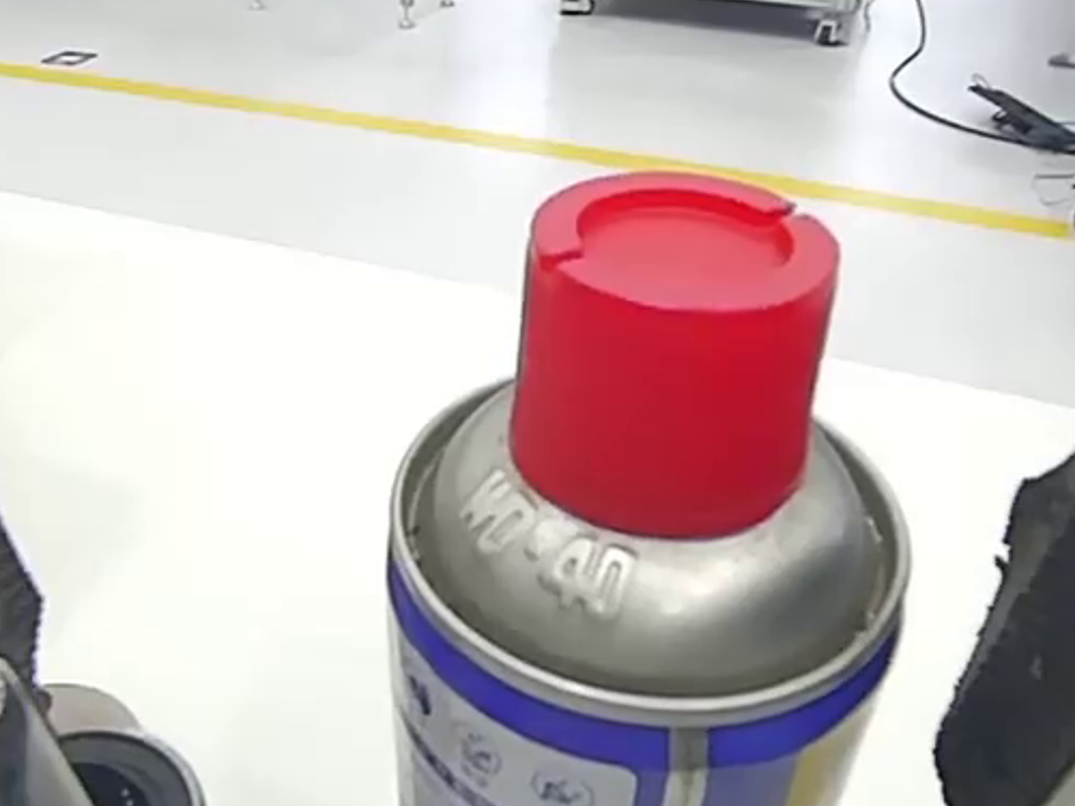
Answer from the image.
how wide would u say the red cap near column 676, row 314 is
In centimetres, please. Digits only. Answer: 3.1
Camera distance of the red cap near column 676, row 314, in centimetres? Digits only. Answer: 9.8
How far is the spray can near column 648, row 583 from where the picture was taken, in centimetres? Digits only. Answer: 11.0
